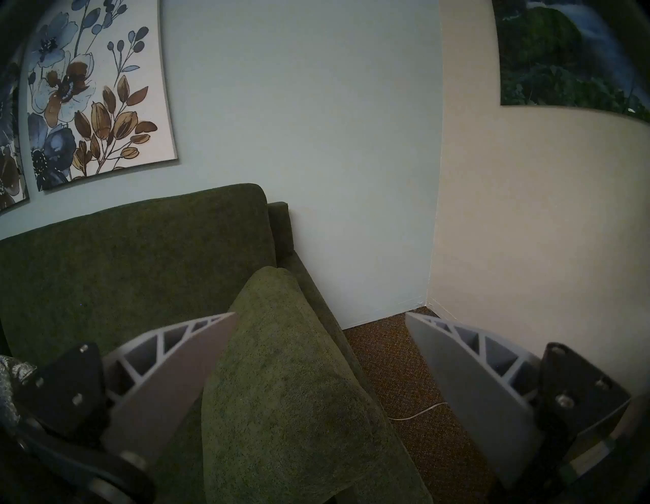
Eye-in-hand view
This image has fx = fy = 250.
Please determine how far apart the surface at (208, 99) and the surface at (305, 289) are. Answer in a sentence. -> As the crow flies, the surface at (208, 99) to the surface at (305, 289) is 77 cm.
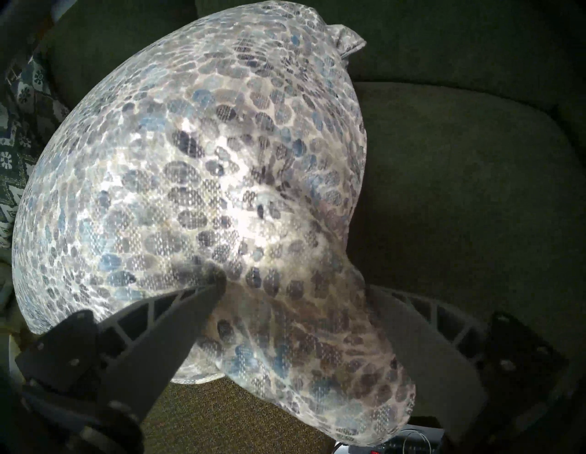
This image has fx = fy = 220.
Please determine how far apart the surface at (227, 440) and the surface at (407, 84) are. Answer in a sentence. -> As the crow flies, the surface at (227, 440) to the surface at (407, 84) is 113 cm.
